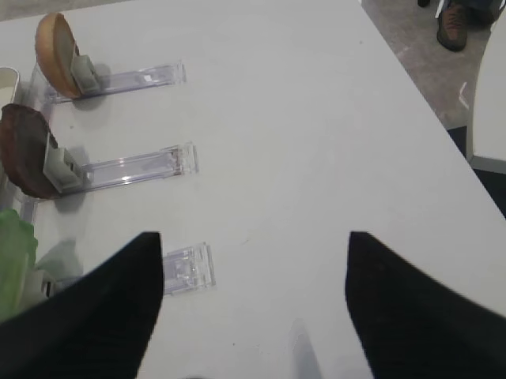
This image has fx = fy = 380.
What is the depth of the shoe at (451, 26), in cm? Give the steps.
Real span: about 12.2 cm
Opposite edges: (439, 26), (466, 26)
Span in the image = 466 - 439 = 27 px
Depth = focal length * real span / span in the image = 380 * 12.2 / 27 = 171.7 cm
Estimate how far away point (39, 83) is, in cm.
50.8
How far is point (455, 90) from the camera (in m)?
1.61
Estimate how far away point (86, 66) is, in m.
0.46
